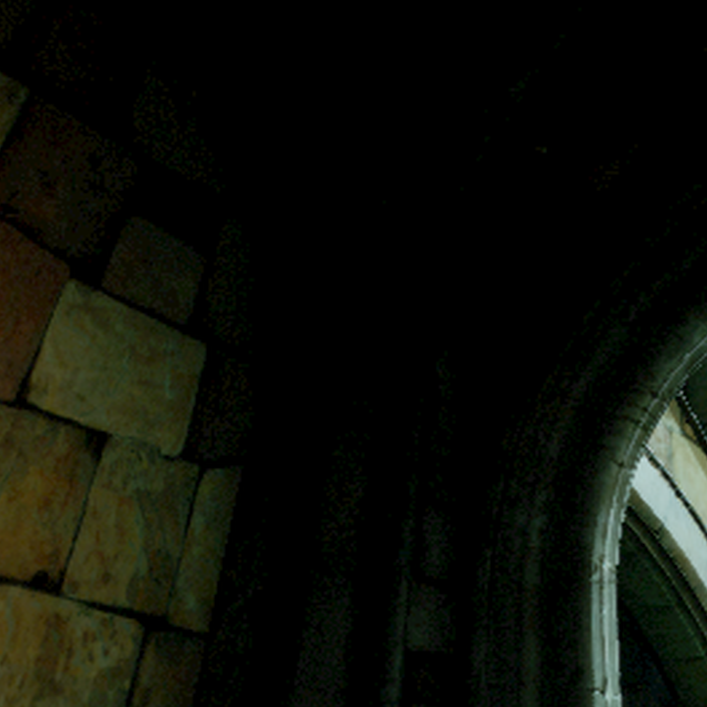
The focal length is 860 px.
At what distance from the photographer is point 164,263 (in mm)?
4644

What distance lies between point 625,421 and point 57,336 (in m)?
2.80

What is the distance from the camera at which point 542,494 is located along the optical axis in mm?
4340

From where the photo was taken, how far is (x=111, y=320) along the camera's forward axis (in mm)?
4340

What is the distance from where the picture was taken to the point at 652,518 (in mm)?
5793

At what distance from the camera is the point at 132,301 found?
4.45m

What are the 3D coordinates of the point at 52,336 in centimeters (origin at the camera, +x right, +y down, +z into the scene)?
(-129, -10, 412)

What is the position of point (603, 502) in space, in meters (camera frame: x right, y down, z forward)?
(1.33, 0.77, 4.37)

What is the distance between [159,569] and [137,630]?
270 millimetres

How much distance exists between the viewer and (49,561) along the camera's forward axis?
12.5 feet

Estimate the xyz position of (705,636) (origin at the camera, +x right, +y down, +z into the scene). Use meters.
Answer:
(2.55, 2.02, 5.96)

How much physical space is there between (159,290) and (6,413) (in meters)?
1.00

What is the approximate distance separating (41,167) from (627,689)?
1954cm

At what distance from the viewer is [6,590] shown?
12.1 ft

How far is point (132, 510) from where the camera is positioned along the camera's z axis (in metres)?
4.12

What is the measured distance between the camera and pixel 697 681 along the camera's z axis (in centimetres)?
610
